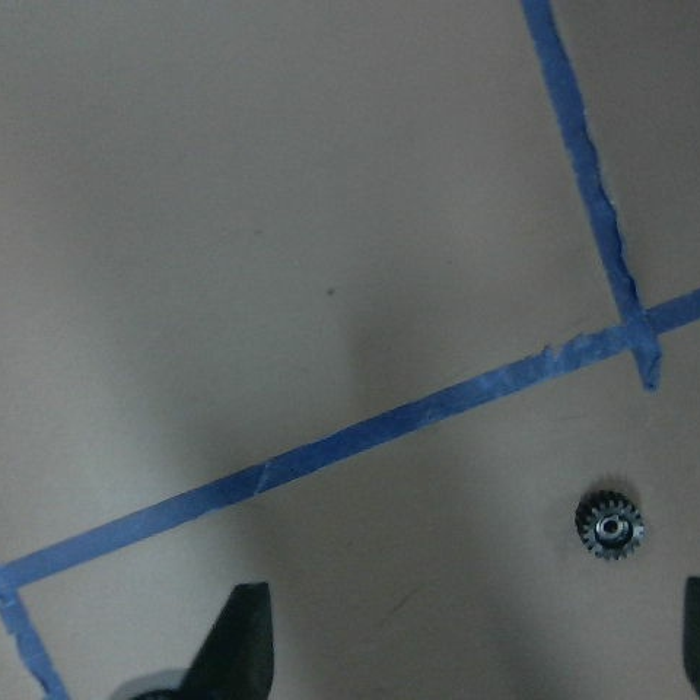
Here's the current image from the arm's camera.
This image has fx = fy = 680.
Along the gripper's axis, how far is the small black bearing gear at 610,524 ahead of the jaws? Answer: 7.9 centimetres
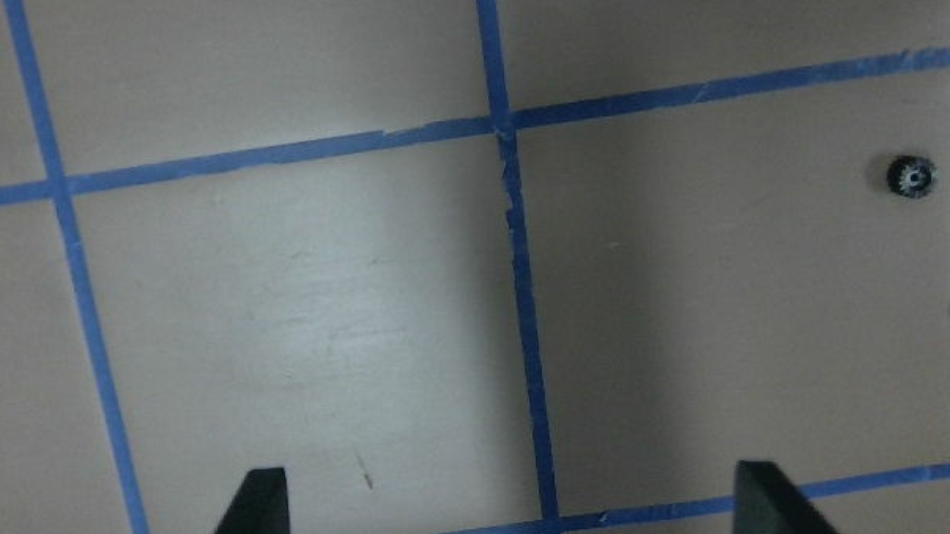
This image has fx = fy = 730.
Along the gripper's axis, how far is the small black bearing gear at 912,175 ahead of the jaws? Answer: 23.5 centimetres
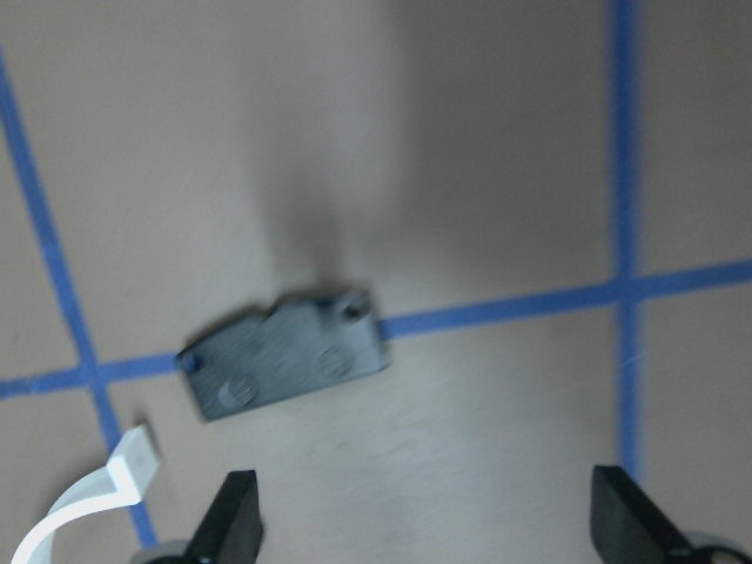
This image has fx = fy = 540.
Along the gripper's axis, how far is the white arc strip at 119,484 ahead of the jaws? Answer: 7.8 centimetres
